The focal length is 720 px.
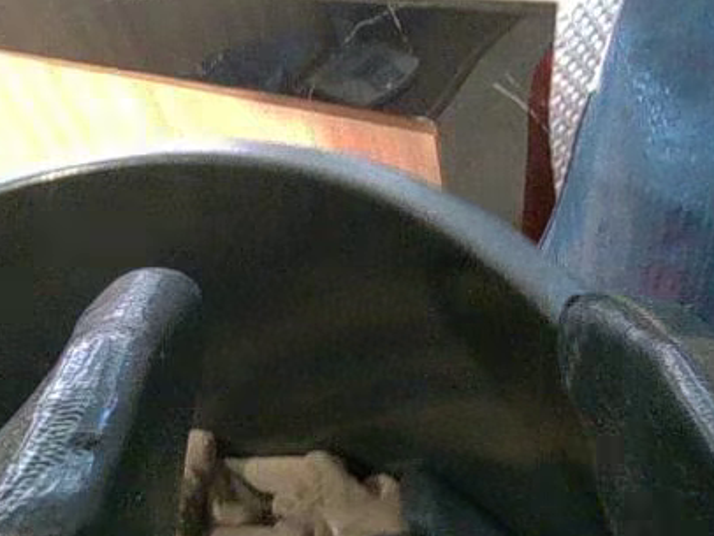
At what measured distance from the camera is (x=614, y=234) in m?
0.35

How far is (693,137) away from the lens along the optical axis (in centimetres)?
27.7

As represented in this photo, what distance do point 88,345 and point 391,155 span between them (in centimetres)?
46.7

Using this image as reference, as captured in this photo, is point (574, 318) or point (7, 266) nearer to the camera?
point (574, 318)

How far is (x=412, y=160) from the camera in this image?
20.44 inches

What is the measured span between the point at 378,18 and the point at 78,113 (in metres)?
0.49

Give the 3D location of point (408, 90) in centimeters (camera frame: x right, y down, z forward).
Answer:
(3.4, -11.9, 47.5)

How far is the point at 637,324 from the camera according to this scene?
0.08m

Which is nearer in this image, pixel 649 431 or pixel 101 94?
pixel 649 431

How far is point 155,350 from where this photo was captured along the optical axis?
0.08 metres

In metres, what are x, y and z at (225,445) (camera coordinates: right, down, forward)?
(-0.055, 0.074, 0.297)

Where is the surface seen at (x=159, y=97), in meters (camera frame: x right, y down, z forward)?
(-0.196, -0.168, 0.688)

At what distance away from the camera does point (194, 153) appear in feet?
0.66

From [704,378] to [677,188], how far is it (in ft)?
0.81

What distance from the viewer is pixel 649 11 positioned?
0.27 metres

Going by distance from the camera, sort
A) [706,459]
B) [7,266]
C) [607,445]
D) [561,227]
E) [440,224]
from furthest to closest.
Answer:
[561,227] > [7,266] > [440,224] > [607,445] > [706,459]

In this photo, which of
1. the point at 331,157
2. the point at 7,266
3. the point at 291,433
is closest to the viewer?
the point at 331,157

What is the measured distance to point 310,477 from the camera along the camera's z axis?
0.910 feet

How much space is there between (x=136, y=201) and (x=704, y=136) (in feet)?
0.69

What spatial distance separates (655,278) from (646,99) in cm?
8.4

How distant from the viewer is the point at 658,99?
0.29m

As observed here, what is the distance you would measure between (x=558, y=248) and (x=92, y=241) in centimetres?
30.1

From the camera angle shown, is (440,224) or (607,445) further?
(440,224)
